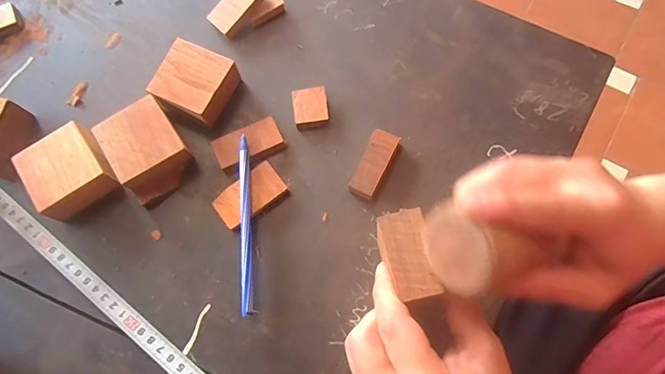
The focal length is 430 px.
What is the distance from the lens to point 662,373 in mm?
335

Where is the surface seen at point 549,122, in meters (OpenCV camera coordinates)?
(0.178, -0.053, 0.353)

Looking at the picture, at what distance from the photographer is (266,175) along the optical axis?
0.34 m

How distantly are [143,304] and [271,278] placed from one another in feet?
0.32

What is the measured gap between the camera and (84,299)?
32.3cm

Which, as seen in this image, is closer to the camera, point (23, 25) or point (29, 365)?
point (29, 365)

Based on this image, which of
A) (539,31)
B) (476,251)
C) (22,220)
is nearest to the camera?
(476,251)

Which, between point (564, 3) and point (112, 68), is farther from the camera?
point (564, 3)

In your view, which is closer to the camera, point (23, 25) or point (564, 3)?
point (23, 25)

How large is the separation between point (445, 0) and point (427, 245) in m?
0.26

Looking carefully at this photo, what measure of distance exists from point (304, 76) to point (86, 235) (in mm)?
220

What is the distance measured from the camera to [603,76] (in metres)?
0.36

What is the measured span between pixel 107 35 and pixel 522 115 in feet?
1.24

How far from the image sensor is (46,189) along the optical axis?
0.32 m

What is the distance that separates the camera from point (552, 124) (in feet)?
1.16

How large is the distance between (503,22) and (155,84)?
30.5 centimetres

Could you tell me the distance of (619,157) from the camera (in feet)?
4.10

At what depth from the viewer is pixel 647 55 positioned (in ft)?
4.36

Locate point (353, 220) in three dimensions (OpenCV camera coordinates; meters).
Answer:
(0.016, 0.026, 0.335)

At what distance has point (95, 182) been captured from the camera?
32.9cm

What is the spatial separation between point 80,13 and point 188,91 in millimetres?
166

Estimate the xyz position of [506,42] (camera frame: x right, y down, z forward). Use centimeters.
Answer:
(15.3, -12.7, 37.8)

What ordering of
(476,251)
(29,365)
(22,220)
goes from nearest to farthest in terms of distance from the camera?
1. (476,251)
2. (29,365)
3. (22,220)
